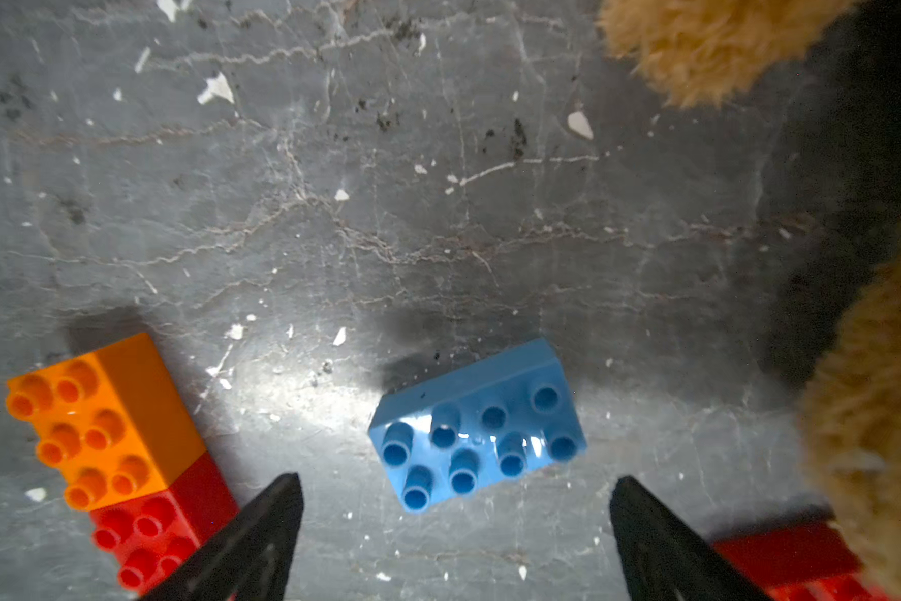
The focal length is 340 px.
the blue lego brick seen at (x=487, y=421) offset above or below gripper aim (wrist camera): Up: 0.01 metres
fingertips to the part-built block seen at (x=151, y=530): Left: 0.11 metres, down: 0.03 metres, forward: 0.01 metres
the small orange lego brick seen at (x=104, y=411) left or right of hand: Left
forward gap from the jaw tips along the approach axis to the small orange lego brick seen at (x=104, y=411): 0.02 metres
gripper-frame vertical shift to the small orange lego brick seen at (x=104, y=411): Up: 0.01 metres
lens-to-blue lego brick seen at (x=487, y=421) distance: 0.10 metres
